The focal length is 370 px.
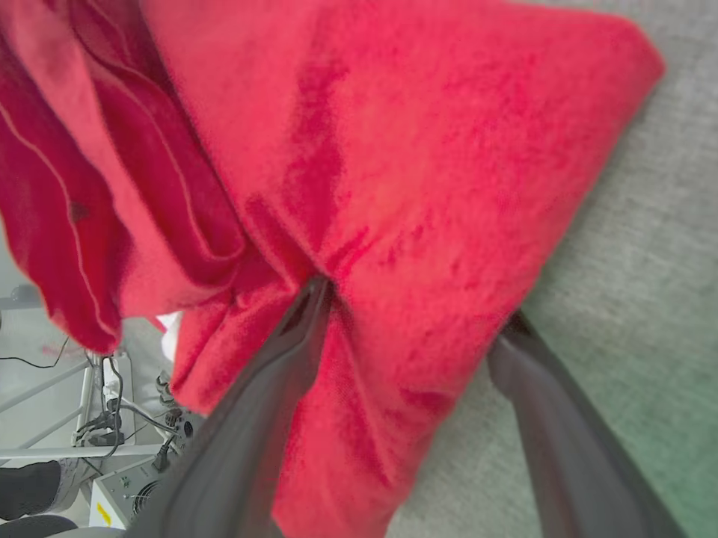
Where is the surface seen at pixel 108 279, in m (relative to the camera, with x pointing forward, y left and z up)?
(0.129, 0.083, -0.004)

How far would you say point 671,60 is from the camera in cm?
6.4

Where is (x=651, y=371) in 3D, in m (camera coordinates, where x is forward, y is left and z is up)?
(0.070, -0.062, -0.022)

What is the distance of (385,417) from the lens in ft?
0.33

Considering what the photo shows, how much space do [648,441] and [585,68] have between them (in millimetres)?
79

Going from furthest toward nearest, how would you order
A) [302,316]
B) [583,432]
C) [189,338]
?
[189,338] > [302,316] > [583,432]

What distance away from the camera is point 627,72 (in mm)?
63

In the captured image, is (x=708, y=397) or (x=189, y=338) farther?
(x=189, y=338)

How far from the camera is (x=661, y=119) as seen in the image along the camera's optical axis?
65 mm

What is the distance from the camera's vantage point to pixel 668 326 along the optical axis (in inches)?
2.66

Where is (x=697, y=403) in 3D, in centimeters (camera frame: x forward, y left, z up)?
(6.5, -6.8, -2.7)

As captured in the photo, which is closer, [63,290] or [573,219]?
[573,219]

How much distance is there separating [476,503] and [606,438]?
0.190ft

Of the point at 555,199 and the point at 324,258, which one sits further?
the point at 324,258

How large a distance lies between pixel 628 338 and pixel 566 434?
1.12 inches

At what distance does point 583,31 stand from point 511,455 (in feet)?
0.32

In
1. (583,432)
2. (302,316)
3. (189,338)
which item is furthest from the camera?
(189,338)

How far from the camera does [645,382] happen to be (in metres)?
0.07

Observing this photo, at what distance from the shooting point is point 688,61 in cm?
6.2

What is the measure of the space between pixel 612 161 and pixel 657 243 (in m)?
0.02

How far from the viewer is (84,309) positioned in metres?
0.13

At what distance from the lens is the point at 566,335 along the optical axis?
0.08 metres

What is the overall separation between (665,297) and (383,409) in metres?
0.07
